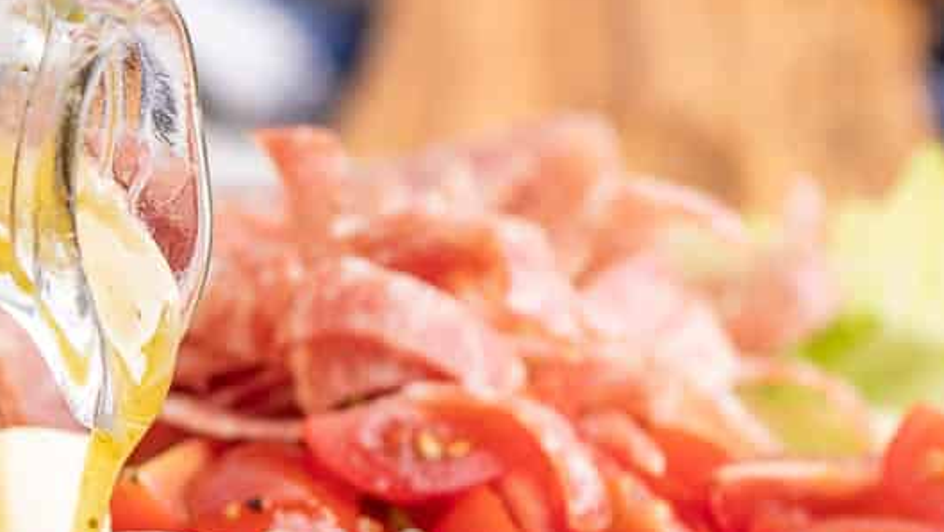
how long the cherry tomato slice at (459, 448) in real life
In real life, the cherry tomato slice at (459, 448) is about 3.2 cm long.
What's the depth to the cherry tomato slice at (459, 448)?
Along the camera's viewing axis, the cherry tomato slice at (459, 448) is 42.5 cm out.
